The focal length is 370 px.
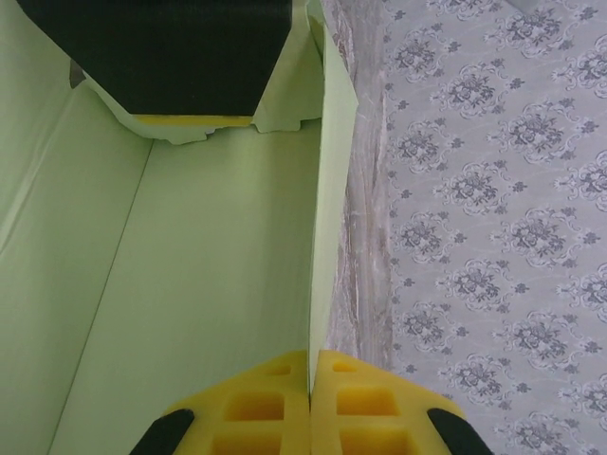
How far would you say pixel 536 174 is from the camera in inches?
16.12

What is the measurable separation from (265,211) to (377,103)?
32.9cm

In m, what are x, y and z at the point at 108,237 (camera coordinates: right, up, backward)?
(-0.088, -0.004, -0.166)

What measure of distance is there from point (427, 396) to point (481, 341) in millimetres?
439

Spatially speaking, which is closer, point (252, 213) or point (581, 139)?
point (252, 213)

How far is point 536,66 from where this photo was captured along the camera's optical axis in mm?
404

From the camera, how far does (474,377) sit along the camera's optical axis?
17.78 inches

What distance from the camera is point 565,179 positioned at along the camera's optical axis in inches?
15.60

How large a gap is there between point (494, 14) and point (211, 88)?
0.45 m

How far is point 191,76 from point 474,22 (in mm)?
455

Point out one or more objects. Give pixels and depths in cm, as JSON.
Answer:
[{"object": "paper box", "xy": [189, 265], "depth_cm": 16.2}]

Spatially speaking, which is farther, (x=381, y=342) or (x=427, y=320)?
(x=427, y=320)

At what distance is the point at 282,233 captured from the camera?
0.505ft

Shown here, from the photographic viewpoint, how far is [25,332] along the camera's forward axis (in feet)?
0.45

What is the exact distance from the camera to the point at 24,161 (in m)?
0.13

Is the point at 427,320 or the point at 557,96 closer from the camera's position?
the point at 557,96

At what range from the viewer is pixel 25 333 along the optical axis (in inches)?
5.34

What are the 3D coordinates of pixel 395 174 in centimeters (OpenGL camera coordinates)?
(11.9, 7.0, -48.9)
